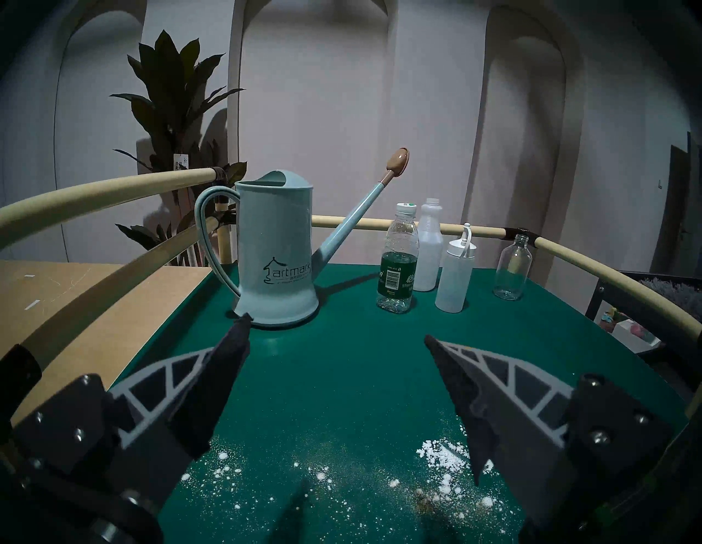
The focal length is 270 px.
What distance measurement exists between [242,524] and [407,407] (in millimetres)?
191

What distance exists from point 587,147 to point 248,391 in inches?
88.31

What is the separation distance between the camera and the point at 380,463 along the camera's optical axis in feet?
0.715

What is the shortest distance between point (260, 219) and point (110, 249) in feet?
5.998

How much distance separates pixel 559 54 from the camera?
1.374 m

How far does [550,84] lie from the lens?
1.454 meters

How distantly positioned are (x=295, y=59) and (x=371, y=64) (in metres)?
0.417

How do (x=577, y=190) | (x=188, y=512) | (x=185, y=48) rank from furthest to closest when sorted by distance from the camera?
(x=577, y=190) > (x=185, y=48) > (x=188, y=512)

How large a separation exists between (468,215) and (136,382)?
1.924 metres

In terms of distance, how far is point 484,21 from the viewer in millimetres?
1137

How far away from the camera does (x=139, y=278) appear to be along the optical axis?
288mm

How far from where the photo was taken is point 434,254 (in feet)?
1.737

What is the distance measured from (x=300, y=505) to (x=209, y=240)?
31.5cm

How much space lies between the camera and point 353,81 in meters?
1.367

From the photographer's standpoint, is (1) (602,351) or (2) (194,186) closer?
(1) (602,351)

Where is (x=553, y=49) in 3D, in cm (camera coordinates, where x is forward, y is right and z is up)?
(136.2, 142.0, 150.7)

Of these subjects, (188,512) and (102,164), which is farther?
(102,164)

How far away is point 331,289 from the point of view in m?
0.538

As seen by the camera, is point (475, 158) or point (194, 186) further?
point (475, 158)

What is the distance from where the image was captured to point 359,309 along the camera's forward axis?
18.68 inches

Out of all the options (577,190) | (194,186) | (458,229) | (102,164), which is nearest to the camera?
(458,229)

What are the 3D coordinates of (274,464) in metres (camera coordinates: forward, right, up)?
(0.209, -0.061, -0.167)

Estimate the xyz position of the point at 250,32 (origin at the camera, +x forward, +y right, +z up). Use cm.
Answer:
(122.0, -51.5, 128.3)
